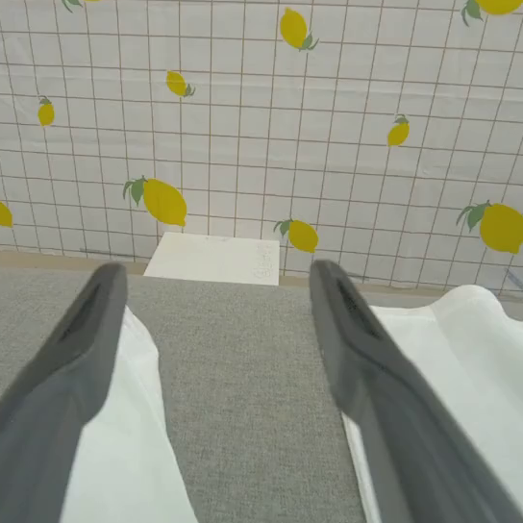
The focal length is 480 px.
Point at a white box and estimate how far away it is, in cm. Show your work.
Location: (213, 259)
Edges: (153, 254), (279, 264)
Apparent size = sqrt((279 - 153)^2 + (264 - 254)^2) = 126 px
True size ≈ 22.3 cm
Distance = focal length * true size / apparent size = 480 * 22.3 / 126 = 85.0 cm
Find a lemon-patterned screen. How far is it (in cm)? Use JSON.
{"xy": [211, 106], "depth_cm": 79.0}
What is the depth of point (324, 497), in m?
0.20
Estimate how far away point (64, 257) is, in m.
0.98
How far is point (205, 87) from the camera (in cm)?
77.8
